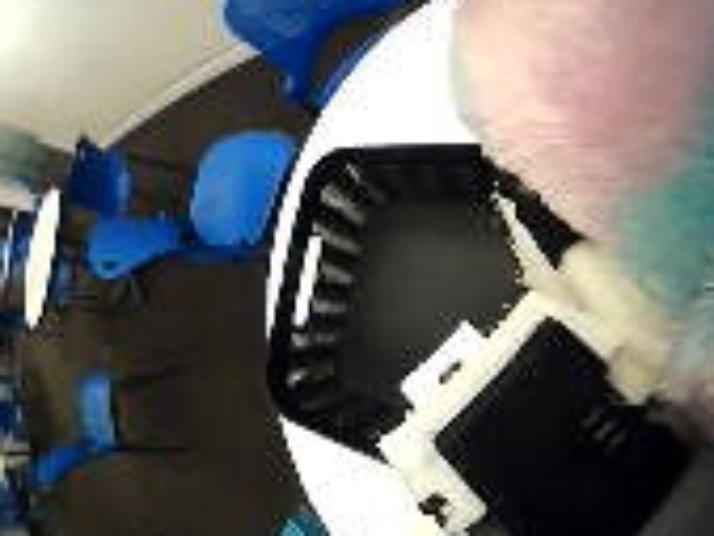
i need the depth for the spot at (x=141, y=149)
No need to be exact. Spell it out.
Two hundred fifty-nine centimetres.

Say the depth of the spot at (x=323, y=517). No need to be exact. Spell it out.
Thirty-nine centimetres.

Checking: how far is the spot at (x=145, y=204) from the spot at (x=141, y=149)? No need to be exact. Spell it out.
Eighty-eight centimetres.

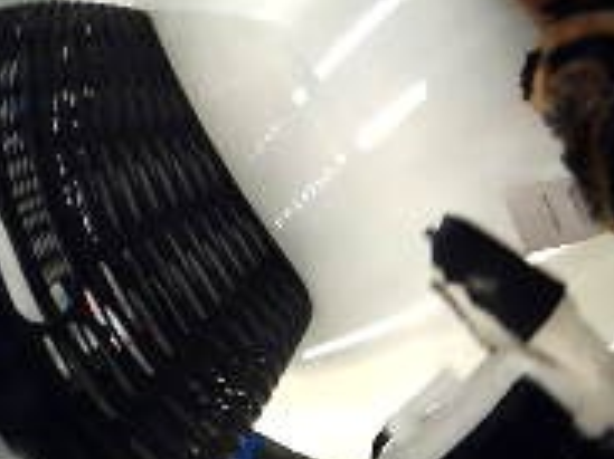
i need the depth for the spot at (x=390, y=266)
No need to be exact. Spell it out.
Ten centimetres.

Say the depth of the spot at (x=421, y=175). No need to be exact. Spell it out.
Eight centimetres.

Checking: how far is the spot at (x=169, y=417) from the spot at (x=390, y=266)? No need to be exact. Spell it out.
Ten centimetres.

